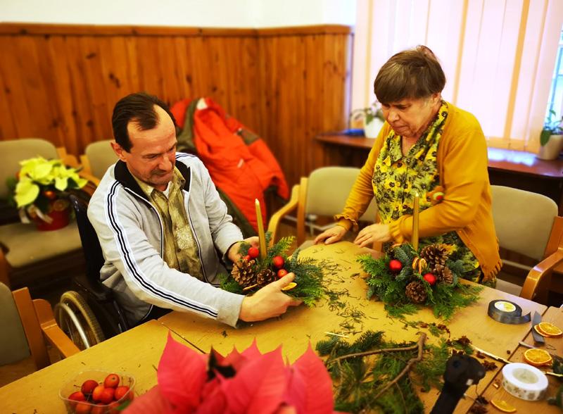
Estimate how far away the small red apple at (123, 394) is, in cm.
91.2
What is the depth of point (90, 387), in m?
0.94
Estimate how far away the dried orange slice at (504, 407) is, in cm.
92.6
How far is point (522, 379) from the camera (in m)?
0.97
